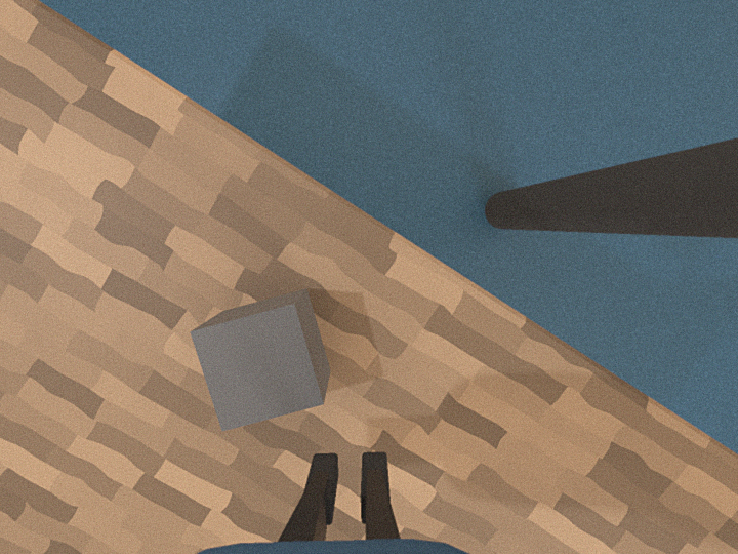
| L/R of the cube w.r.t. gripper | left |
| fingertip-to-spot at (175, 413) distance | 4 inches |
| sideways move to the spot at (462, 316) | 2 inches right |
